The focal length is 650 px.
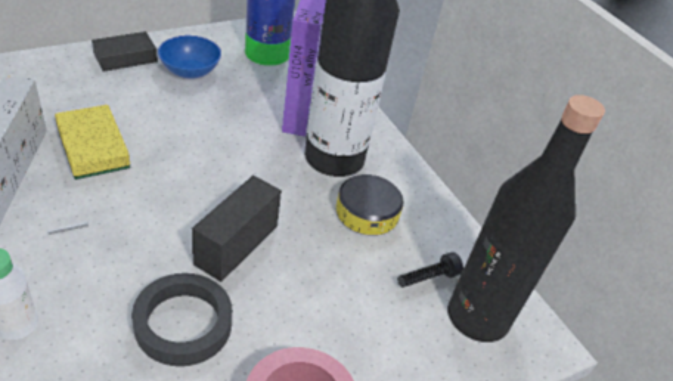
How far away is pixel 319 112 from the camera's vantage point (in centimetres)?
84.7

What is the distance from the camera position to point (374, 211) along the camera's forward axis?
2.672ft

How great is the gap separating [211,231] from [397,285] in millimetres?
231

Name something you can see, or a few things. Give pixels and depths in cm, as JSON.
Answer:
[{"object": "bolt", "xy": [434, 270], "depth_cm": 77.7}, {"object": "bottle", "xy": [523, 231], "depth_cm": 61.7}, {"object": "bowl", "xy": [189, 55], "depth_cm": 105.3}, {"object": "box", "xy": [124, 50], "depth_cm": 100.5}]

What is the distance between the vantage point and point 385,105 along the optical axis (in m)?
2.43

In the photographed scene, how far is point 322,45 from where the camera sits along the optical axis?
79.5 centimetres

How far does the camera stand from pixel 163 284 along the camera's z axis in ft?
2.30

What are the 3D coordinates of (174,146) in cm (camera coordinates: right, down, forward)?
(-22.5, -6.0, 90.2)

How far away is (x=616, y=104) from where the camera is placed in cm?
107.2

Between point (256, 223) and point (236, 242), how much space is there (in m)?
0.04

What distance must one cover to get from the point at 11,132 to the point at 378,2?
45.7 cm

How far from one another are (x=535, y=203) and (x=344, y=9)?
30.9cm

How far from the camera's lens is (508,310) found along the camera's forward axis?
0.70 metres

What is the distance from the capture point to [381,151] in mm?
958

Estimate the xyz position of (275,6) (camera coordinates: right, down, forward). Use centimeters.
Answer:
(-9.4, -27.8, 100.6)
